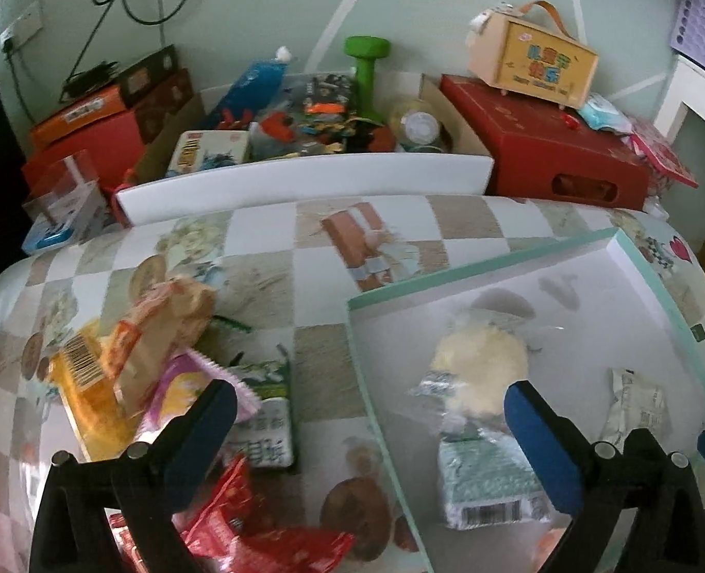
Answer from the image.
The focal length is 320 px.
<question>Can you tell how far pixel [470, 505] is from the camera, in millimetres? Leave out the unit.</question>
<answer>125</answer>
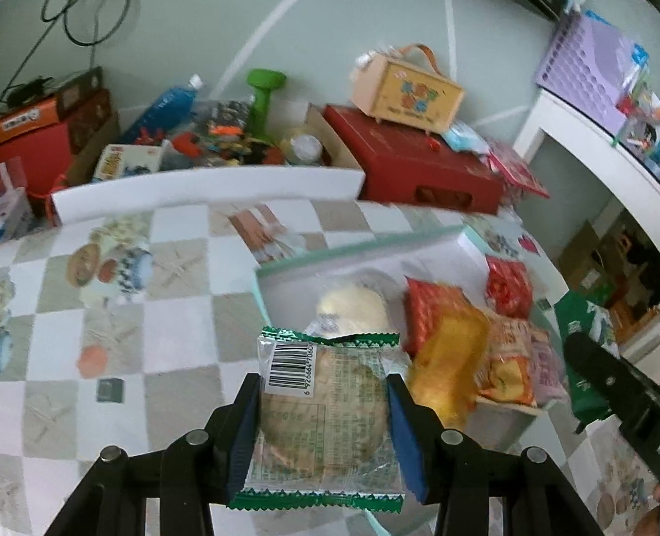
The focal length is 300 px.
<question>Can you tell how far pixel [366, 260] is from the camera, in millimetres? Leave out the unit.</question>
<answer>310</answer>
